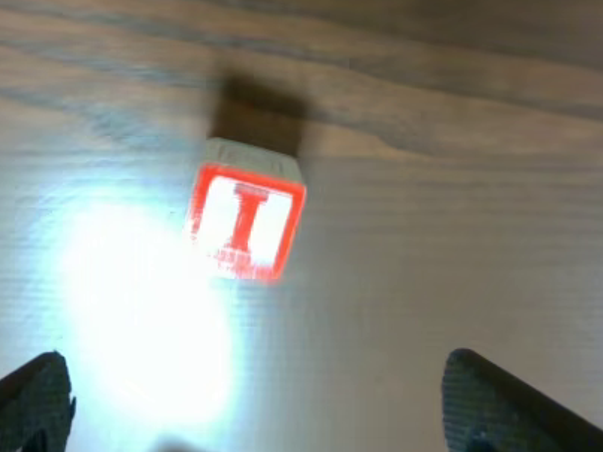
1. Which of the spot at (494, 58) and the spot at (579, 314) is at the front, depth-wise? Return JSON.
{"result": "spot at (494, 58)"}
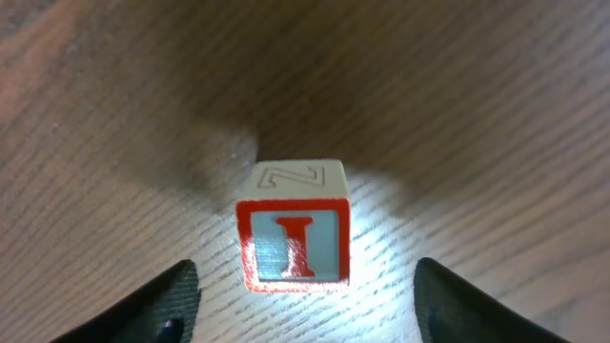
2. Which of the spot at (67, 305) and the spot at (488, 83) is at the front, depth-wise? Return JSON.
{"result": "spot at (488, 83)"}
